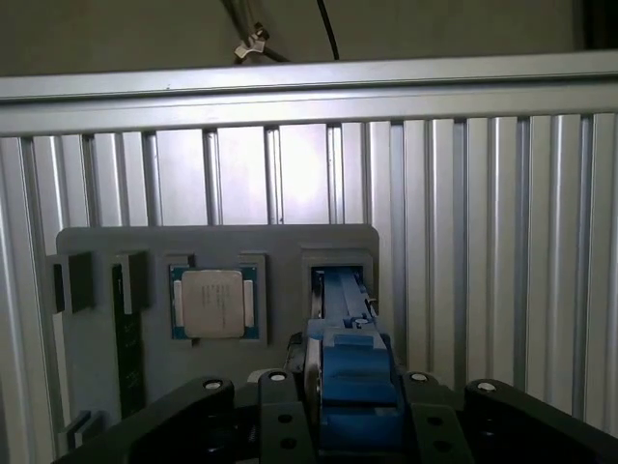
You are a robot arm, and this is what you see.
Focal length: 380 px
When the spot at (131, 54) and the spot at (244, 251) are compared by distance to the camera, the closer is the spot at (244, 251).
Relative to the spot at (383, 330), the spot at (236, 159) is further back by 104 mm.
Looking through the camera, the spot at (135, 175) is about 243 mm away.
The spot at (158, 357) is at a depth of 245 mm.
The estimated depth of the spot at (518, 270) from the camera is 249 mm.
